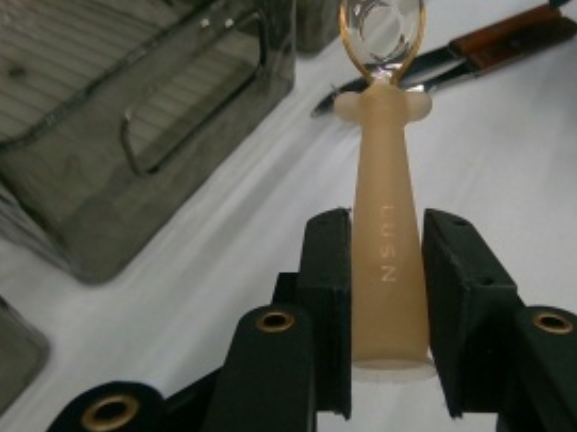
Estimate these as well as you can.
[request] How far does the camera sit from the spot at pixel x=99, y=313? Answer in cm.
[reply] approximately 18.2 cm
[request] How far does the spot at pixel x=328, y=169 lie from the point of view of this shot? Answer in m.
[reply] approximately 0.223 m
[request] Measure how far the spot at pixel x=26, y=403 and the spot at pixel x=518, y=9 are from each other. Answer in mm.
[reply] approximately 359 mm
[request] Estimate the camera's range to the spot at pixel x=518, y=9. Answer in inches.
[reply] approximately 12.3 in
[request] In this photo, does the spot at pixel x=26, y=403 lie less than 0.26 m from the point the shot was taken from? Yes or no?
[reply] yes
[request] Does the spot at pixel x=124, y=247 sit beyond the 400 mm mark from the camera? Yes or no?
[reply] no
